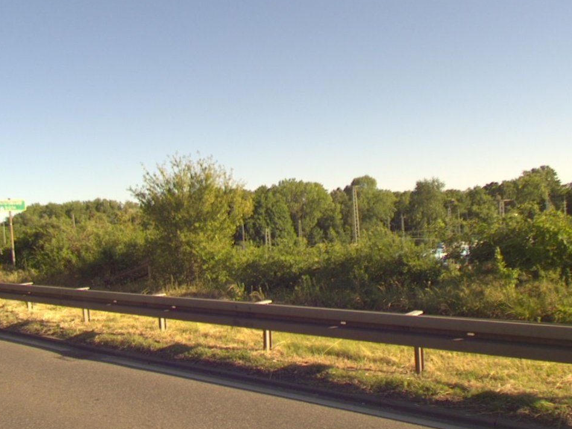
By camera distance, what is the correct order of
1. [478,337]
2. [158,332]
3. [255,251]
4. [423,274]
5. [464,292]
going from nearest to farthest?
[478,337] → [158,332] → [464,292] → [423,274] → [255,251]

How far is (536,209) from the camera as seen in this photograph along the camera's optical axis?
430 inches

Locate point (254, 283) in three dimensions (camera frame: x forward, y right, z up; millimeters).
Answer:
(12784, -683, -1436)

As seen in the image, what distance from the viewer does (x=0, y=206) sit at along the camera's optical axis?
713 inches

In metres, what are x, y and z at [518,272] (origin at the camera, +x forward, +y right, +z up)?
(9.52, 3.50, -0.86)

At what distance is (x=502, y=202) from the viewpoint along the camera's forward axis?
178ft

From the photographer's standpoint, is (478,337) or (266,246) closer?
(478,337)

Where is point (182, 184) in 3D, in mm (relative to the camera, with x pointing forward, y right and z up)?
(13916, -2432, 693)

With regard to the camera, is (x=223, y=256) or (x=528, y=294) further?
(x=223, y=256)

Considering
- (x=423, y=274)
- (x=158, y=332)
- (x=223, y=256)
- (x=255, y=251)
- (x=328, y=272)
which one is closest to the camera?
(x=158, y=332)

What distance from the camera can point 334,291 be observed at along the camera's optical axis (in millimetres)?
11427

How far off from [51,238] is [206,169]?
26.6 ft

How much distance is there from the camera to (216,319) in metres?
7.35

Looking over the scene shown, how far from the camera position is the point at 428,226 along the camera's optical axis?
1154 cm

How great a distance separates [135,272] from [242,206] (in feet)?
9.83

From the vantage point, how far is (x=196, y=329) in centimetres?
863

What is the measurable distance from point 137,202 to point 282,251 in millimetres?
4182

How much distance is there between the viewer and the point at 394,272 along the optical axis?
1090cm

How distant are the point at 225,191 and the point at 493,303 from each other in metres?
6.28

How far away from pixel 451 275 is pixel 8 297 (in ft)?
26.4

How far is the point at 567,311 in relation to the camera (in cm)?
868

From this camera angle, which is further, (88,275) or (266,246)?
(88,275)

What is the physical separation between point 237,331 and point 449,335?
347 centimetres
